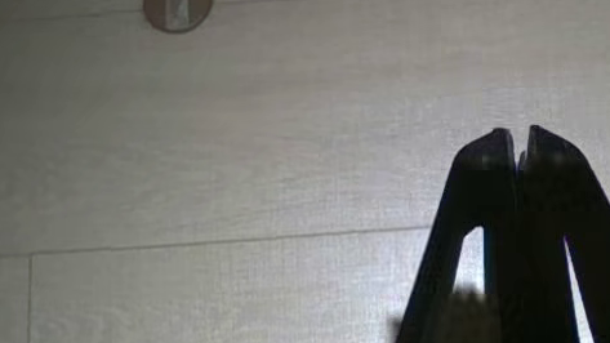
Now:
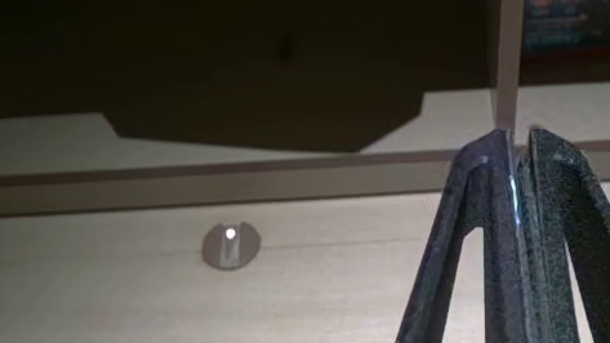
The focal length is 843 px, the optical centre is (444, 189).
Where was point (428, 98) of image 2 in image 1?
out of view
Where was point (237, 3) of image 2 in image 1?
out of view
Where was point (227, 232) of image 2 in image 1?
out of view
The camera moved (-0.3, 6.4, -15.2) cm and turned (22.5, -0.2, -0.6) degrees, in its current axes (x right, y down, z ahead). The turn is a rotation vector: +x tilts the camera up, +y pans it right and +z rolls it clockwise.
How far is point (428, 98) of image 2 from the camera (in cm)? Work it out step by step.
In image 1: out of view, so can't triangulate
Depth ≈ 86.1 cm
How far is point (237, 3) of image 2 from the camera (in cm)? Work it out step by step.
In image 1: out of view, so can't triangulate
Depth ≈ 95.0 cm
